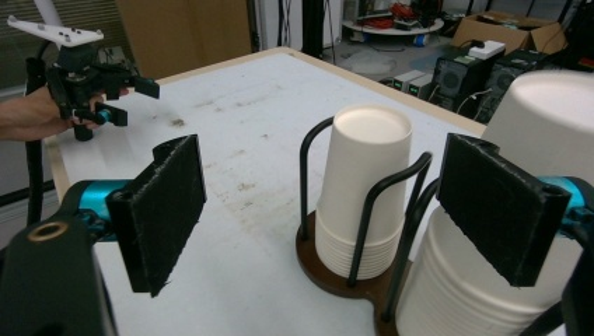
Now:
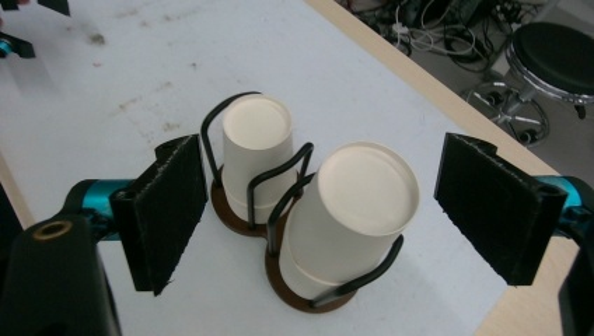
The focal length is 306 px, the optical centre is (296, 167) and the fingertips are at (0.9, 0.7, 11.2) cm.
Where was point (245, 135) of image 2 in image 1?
[359, 133]
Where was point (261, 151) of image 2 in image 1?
[383, 147]
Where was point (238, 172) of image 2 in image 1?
[350, 188]
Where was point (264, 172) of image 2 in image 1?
[382, 180]
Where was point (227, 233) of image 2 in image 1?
[319, 294]
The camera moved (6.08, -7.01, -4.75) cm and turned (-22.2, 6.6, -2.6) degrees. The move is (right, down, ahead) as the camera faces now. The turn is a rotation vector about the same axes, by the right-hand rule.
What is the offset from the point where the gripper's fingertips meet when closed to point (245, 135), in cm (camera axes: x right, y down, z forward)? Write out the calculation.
Same point in image 1: (359, 133)
Lens distortion: small
Corrected for the turn = (359, 133) rotated by (22.2, -6.6, 2.6) degrees = (333, 5)
Disparity in y = 5 − 135 = -130 px
Pixels from centre = 5 − 167 = -162 px
Depth = (focal length × move down − pixels from centre × move ahead) ÷ disparity = (306 × (-7.01) − (-162) × (-4.75)) ÷ (-130) = (-2145.06 − 769.5) ÷ (-130) = -2914.56 ÷ (-130) = 22.4 cm
Right of the camera = (x − centre x) × depth ÷ focal length = (245 − 296) × 22.4 ÷ 306 = -3.7 cm
Down from the camera = (y − centre y) × depth ÷ focal length = (135 − 167) × 22.4 ÷ 306 = -2.3 cm
From the fingertips = (right, down, depth) − fingertips = (-3.7, -2.3, 22.4) − (0.9, 0.7, 11.2) = (-4.6, -3.0, 11.2) cm
Is that point where the fingertips would close? no
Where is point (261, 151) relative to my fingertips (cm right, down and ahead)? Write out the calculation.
Same point in image 1: (383, 147)
Lens distortion: small
Corrected for the turn = (383, 147) rotated by (22.2, -6.6, 2.6) degrees = (356, 24)
Disparity in y = 24 − 151 = -127 px
Pixels from centre = 24 − 167 = -143 px
Depth = (focal length × move down − pixels from centre × move ahead) ÷ disparity = (306 × (-7.01) − (-143) × (-4.75)) ÷ (-127) = (-2145.06 − 679.25) ÷ (-127) = -2824.31 ÷ (-127) = 22.2 cm
Right of the camera = (x − centre x) × depth ÷ focal length = (261 − 296) × 22.2 ÷ 306 = -2.5 cm
Down from the camera = (y − centre y) × depth ÷ focal length = (151 − 167) × 22.2 ÷ 306 = -1.2 cm
From the fingertips = (right, down, depth) − fingertips = (-2.5, -1.2, 22.2) − (0.9, 0.7, 11.2) = (-3.4, -1.9, 11.0) cm
Is that point where the fingertips would close? no
